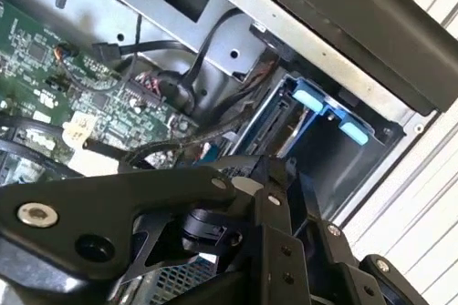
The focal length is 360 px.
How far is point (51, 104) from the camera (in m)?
0.313
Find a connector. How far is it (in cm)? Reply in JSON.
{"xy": [106, 53], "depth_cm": 27.1}
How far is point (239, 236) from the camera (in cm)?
11.0
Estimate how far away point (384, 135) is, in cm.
19.6
